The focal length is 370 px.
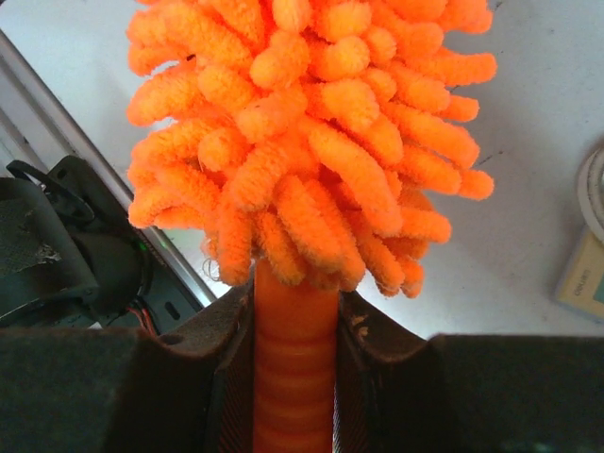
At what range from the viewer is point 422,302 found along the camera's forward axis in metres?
0.262

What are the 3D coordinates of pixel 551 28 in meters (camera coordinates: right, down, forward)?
(0.171, -0.138, 0.253)

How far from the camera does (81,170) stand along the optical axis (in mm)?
300

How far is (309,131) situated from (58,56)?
0.338m

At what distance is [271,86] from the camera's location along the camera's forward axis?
0.258ft

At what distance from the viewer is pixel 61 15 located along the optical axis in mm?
317

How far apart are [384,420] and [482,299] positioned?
23.3 cm

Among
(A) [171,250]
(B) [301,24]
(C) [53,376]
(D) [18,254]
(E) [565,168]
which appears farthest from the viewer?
(A) [171,250]

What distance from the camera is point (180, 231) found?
29.4 centimetres

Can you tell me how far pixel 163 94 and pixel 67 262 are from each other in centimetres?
13.7

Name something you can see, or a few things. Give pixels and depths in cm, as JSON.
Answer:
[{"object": "duster", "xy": [302, 142], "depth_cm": 8.4}]

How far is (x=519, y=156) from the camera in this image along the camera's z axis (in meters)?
0.255

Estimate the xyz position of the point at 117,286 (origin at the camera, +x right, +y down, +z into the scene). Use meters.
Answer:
(-0.126, 0.038, 0.255)

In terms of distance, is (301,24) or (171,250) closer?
(301,24)

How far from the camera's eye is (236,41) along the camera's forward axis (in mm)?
79

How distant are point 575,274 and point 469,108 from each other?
0.630 feet

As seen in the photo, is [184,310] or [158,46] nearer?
[158,46]

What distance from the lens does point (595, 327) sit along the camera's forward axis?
0.244 m
